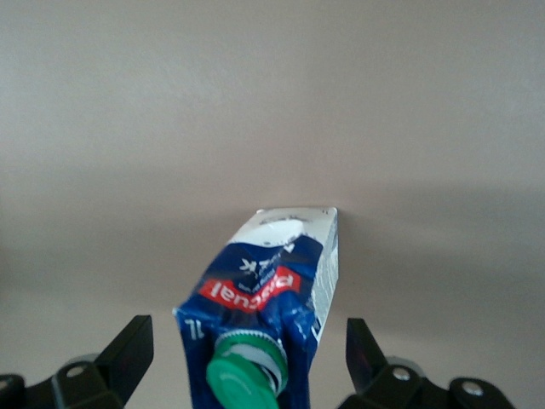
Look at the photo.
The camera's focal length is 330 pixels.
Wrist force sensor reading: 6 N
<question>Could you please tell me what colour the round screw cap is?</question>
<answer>The screw cap is green.</answer>
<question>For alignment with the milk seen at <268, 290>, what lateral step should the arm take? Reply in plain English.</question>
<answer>Roughly 0.8 cm to the right.</answer>
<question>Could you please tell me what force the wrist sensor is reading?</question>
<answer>The wrist force sensor is reading 6 N.</answer>
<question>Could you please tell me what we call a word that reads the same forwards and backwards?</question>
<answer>A palindrome</answer>
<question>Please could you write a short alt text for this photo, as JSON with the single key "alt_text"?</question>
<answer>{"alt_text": "A blue and white carton with a green cap on a plain pale surface, between two black gripper fingers."}</answer>
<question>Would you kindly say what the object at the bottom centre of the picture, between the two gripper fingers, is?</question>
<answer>It is a one-litre drink carton with a screw cap.</answer>
